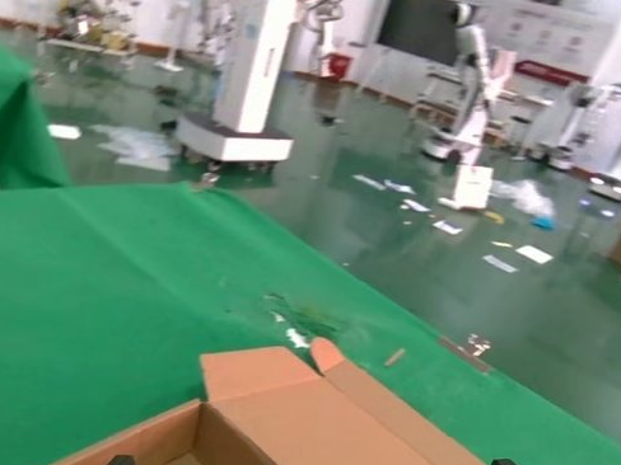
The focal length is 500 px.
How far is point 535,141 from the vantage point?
19.514 ft

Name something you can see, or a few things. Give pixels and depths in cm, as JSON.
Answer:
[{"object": "box", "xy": [356, 446], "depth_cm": 41.2}]

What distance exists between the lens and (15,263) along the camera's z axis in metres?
0.519

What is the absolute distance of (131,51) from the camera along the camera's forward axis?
17.165 ft

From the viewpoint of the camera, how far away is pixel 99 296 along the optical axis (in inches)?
20.41

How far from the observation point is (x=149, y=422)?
0.333 m

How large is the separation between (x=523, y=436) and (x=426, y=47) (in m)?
5.935

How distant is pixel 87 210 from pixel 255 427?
447 mm

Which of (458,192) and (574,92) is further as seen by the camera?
(574,92)

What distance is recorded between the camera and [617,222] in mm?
4837

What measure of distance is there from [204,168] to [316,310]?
8.898 ft

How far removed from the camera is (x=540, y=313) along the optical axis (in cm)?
280.3

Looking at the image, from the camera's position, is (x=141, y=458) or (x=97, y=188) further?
(x=97, y=188)

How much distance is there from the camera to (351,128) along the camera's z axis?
5250mm

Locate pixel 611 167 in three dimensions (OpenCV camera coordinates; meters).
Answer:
(3.274, -0.709, 5.621)

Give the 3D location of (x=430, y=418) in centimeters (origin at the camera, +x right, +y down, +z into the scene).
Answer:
(12.4, 19.3, 51.3)

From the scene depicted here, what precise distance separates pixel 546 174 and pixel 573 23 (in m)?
1.627

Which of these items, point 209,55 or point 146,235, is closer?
point 146,235
